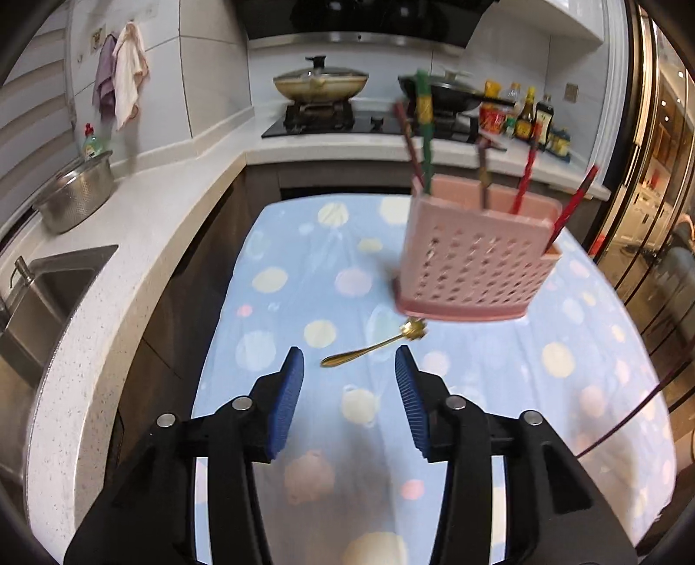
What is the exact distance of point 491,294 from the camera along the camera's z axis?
26.7cm

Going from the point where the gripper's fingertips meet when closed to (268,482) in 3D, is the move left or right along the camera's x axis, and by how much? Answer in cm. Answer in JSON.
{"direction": "left", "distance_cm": 6.6}

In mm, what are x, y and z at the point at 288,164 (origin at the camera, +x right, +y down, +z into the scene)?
(-151, -296, 618)

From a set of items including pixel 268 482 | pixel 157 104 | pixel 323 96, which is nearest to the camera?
pixel 268 482

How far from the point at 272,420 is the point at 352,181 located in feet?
2.191

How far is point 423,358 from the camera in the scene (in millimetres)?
259

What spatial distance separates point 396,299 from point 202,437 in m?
0.268

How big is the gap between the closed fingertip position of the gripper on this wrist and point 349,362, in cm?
13.3

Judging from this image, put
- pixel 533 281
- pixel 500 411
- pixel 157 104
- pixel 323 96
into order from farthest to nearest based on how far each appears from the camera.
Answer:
pixel 323 96
pixel 157 104
pixel 533 281
pixel 500 411

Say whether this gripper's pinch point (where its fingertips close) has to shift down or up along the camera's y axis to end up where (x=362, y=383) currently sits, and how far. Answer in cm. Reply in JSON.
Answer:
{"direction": "down", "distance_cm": 6.1}

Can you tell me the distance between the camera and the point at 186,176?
47.3 centimetres

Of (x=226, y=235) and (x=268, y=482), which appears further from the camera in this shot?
(x=226, y=235)

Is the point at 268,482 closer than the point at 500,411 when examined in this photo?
Yes

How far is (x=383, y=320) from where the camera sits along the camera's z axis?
0.293 meters

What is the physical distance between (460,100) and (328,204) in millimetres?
638

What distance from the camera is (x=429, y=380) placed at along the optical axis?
0.291ft

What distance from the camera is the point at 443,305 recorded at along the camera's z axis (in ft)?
0.935

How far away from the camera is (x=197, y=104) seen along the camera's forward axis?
51.7cm

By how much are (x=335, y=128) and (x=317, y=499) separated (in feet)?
2.678

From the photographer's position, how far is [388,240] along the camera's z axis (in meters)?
0.395

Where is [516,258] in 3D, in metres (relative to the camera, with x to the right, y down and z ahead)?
(0.167, -0.023, 0.228)

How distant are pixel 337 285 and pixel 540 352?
10.70 inches

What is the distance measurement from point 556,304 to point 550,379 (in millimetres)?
137

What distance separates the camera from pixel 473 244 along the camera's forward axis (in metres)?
0.222

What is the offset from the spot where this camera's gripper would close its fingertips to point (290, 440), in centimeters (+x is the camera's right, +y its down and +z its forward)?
(-5.0, 10.2, 6.7)

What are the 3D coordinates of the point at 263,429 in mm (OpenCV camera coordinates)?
(-25, 43, 67)

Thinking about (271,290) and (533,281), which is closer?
(533,281)
